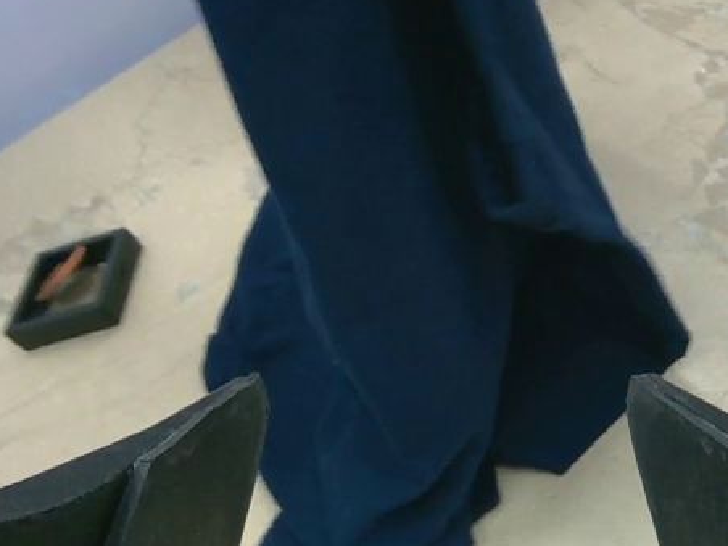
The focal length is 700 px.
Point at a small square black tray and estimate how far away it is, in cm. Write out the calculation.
Location: (44, 326)
Edges: (14, 306), (133, 272)
Size in the image = √((133 − 14)² + (306 − 272)²) = 124 px
Actual size ≈ 7.6 cm
Distance from the camera = focal length × actual size ÷ size in the image = 700 × 7.6 ÷ 124 = 42.9 cm
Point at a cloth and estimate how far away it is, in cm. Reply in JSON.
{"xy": [446, 316], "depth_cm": 23.3}
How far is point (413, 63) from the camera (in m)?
0.206
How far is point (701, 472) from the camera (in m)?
0.104
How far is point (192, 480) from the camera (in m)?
0.102
